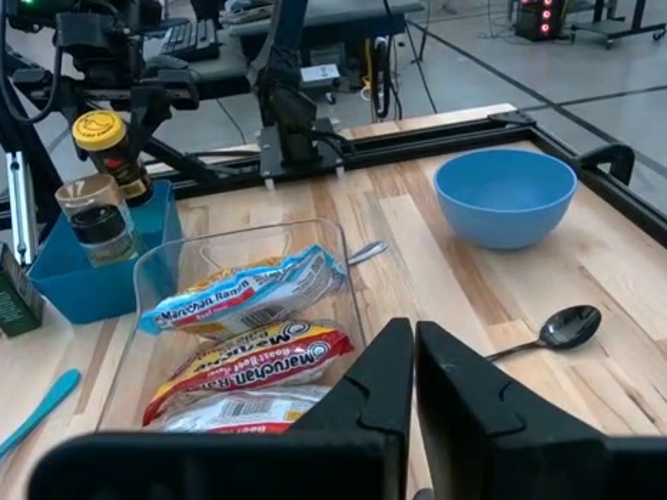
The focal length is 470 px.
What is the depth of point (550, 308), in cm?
43.8
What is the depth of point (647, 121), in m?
2.943
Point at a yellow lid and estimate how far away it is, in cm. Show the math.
Location: (99, 128)
Opposite edges: (73, 131), (125, 131)
Apparent size = 125 - 73 = 52 px
True size ≈ 5.1 cm
Distance from the camera = focal length × true size / apparent size = 470 × 5.1 / 52 = 46.1 cm
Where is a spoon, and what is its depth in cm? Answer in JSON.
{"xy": [568, 328], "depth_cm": 39.0}
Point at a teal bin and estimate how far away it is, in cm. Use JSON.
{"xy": [92, 292], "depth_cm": 45.4}
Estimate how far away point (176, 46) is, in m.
1.155
